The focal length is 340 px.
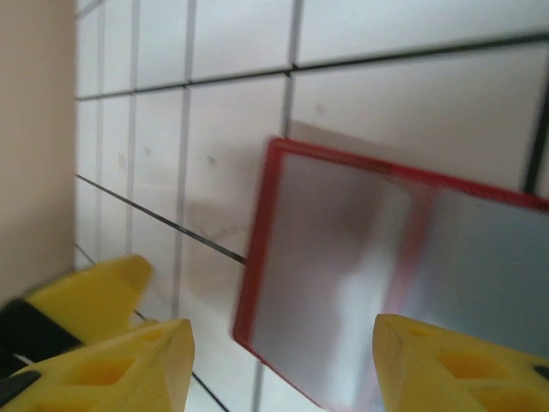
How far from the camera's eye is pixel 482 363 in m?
0.07

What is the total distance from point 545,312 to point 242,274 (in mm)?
138

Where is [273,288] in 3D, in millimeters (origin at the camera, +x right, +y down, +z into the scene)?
(0, 40, 173)

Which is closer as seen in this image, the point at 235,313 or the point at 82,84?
the point at 235,313

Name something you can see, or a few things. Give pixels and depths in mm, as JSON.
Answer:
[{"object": "card holder", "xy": [343, 284], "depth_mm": 141}]

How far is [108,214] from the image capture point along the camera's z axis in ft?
1.21

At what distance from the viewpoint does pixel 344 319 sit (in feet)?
0.46

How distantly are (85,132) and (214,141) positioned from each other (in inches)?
11.86

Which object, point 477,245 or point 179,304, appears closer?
point 477,245

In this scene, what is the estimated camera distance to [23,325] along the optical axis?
0.586 ft

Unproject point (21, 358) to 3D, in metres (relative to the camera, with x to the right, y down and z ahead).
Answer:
(-0.135, 0.079, 0.179)

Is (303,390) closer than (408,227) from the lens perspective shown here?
No

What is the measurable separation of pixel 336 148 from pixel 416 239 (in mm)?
49

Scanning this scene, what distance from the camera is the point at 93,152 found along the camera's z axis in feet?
1.32

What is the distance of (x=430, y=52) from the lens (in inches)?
4.37

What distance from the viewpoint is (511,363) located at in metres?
0.06

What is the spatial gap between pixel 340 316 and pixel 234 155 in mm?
104

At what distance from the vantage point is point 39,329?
18.1 cm
